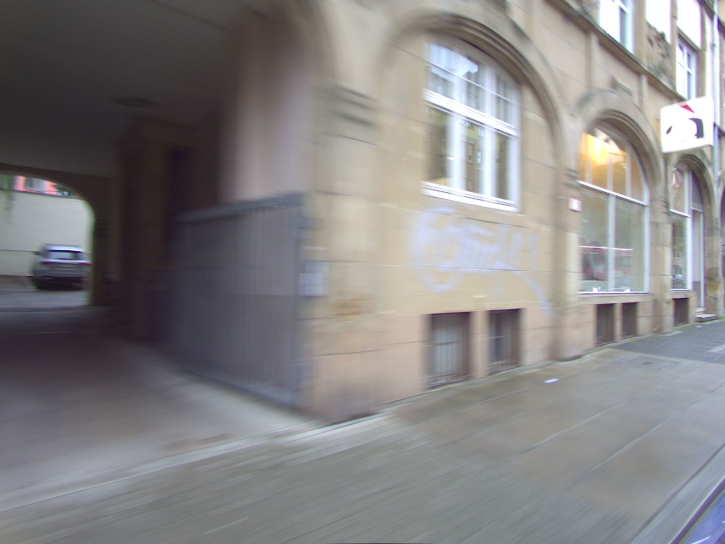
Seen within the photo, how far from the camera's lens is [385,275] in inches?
190

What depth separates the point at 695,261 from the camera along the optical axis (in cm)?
1286

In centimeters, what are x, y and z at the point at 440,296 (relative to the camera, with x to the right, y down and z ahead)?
(94, 28, 535)

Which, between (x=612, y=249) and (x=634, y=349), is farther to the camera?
(x=612, y=249)

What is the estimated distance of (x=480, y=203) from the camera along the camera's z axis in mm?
5974

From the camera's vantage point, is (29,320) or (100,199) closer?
(29,320)

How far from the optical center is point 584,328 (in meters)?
7.19

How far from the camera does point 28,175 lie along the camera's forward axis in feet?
44.6

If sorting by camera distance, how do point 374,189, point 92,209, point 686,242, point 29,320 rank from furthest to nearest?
point 92,209, point 686,242, point 29,320, point 374,189

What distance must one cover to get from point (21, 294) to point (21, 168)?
268 inches

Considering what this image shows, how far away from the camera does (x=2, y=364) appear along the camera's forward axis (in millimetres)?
6273

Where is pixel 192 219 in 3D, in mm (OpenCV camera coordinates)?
(-2168, -653, 5847)

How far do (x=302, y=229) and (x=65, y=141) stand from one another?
358 inches

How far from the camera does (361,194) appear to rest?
4421 millimetres

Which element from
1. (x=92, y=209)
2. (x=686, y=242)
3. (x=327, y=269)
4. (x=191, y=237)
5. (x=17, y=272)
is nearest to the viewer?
(x=327, y=269)

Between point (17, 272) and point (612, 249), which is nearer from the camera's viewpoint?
point (612, 249)

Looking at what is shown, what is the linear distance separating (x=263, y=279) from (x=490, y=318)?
3348mm

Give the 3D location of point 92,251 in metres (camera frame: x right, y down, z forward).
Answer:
(-8.21, -0.60, 14.04)

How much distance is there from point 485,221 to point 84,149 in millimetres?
10172

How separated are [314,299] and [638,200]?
839 cm

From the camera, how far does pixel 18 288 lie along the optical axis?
19.3 m

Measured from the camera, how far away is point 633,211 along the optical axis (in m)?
10.2

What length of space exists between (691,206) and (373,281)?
1280 cm
